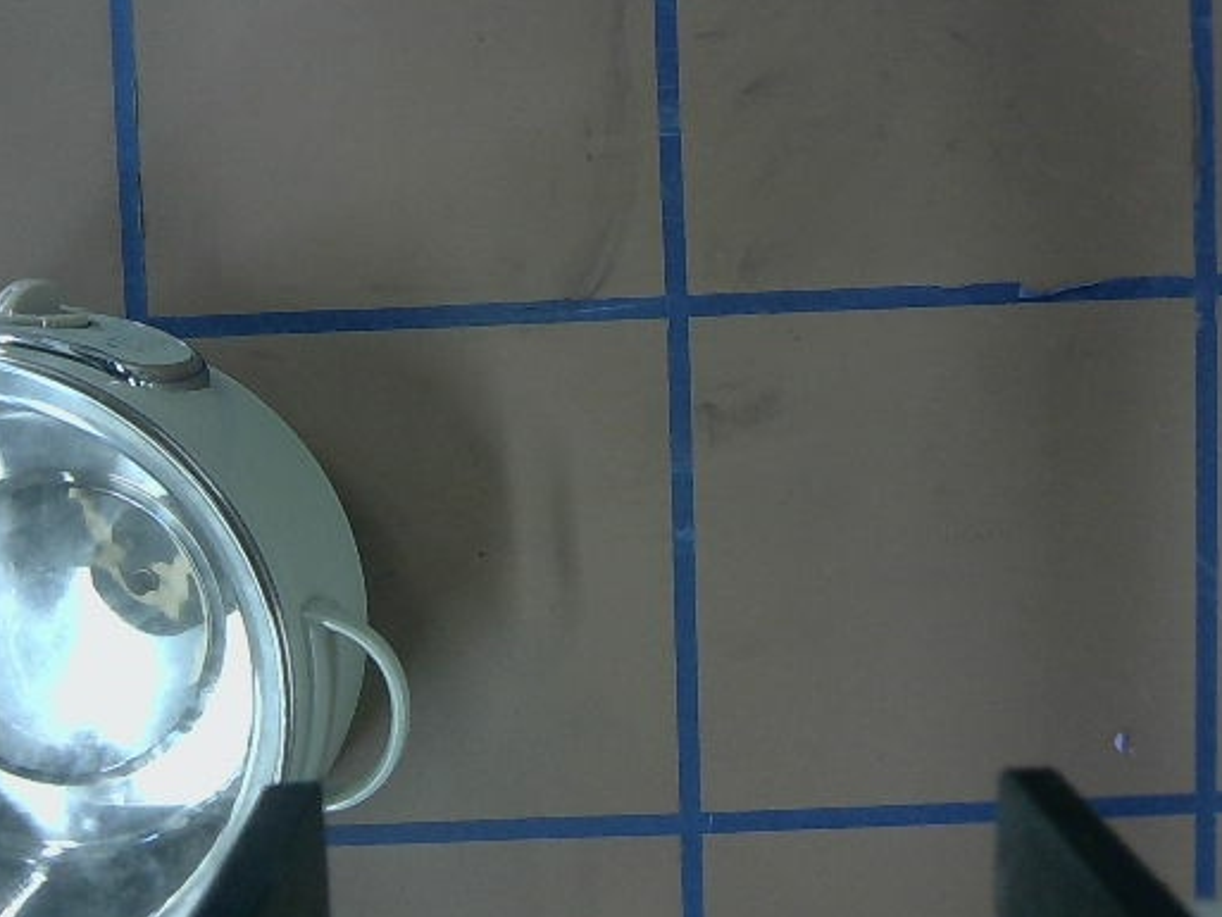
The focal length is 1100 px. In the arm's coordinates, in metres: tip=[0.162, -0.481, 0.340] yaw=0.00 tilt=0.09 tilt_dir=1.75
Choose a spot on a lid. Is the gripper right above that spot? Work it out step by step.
Lid: at (1, 510)
Where the gripper would land: (612, 515)
Gap right in the picture ≈ -0.234 m
Gap up in the picture ≈ 0.016 m
Picture right, in the arm's axes = (cos(yaw), sin(yaw)) = (cos(0.00), sin(0.00)) = (1.000, 0.000)
Picture up, in the arm's axes = (-sin(yaw), cos(yaw)) = (0.000, 1.000)
Move = gap right · picture right + gap up · picture up = -0.234 · (1.000, 0.000) + 0.016 · (0.000, 1.000) = (-0.234, 0.016) m
New position = tip + move = (0.162, -0.481) + (-0.234, 0.016) = (-0.072, -0.465) m
Length of the move = √((-0.234)² + 0.016²) = 0.235 m
Lined up (within 0.02 m)? 0.235 ≥ 0.02, so no
